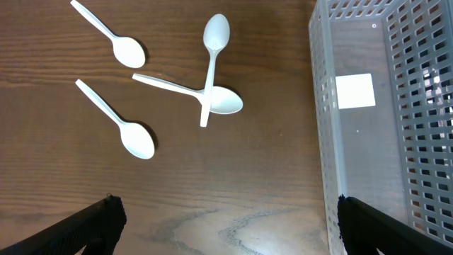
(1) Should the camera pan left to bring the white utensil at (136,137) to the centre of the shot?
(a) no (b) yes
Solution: b
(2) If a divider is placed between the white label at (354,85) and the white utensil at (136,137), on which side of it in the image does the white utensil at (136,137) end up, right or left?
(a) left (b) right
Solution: a
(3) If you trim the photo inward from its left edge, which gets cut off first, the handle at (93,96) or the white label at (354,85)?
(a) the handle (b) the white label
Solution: a
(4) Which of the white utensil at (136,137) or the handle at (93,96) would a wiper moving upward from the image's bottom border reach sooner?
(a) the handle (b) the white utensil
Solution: b
